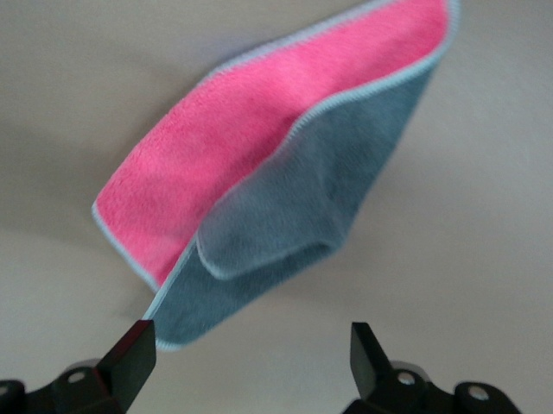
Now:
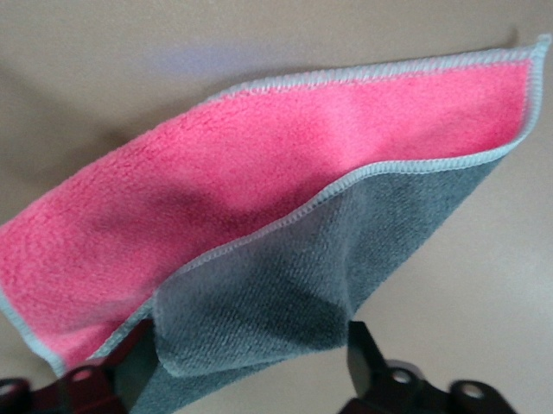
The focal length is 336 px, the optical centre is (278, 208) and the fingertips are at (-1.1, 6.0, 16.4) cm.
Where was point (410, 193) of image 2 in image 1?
[363, 115]
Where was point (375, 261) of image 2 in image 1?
[353, 176]
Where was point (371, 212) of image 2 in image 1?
[337, 137]
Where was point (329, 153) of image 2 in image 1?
[291, 101]
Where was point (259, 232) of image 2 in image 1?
[256, 169]
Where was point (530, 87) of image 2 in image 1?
[446, 3]
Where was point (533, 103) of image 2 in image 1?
[450, 15]
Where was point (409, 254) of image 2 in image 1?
[379, 164]
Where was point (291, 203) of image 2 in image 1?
[274, 142]
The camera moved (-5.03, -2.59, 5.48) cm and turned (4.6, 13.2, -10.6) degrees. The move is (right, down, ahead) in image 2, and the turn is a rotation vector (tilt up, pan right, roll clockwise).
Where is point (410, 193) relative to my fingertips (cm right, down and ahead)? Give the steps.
Match in image 1: (363, 115)
Lens distortion: small
Corrected for the turn = (363, 115) rotated by (-4.6, -13.2, 10.6) degrees = (296, 155)
Shift in x = 296 − 410 = -114 px
Pixels from centre = 296 − 278 = 18 px
Depth = (focal length × move right − pixels from centre × move ahead) / shift = (336 × (-5.03) − 18 × 5.48) / (-114) = (-1690.08 − 98.64) / (-114) = -1788.72 / (-114) = 15.7 cm
Right of the camera = (x − centre x) × depth / focal length = (410 − 278) × 15.7 / 336 = 6.2 cm
Down from the camera = (y − centre y) × depth / focal length = (193 − 208) × 15.7 / 336 = -0.7 cm
From the fingertips = (right, down, depth) − fingertips = (6.2, -0.7, 15.7) − (-1.1, 6.0, 16.4) = (7.3, -6.7, -0.7) cm
Would closing now pinch that exact spot? no
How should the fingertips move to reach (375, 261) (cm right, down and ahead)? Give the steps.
Match in image 1: (353, 176)
Lens distortion: small
Corrected for the turn = (353, 176) rotated by (-4.6, -13.2, 10.6) degrees = (277, 210)
Shift in x = 277 − 375 = -98 px
Pixels from centre = 277 − 278 = -1 px
Depth = (focal length × move right − pixels from centre × move ahead) / shift = (336 × (-5.03) − (-1) × 5.48) / (-98) = (-1690.08 − (-5.48)) / (-98) = -1684.6 / (-98) = 17.2 cm
Right of the camera = (x − centre x) × depth / focal length = (375 − 278) × 17.2 / 336 = 5.0 cm
Down from the camera = (y − centre y) × depth / focal length = (261 − 208) × 17.2 / 336 = 2.7 cm
From the fingertips = (right, down, depth) − fingertips = (5.0, 2.7, 17.2) − (-1.1, 6.0, 16.4) = (6.1, -3.3, 0.8) cm
Would closing now pinch that exact spot? no
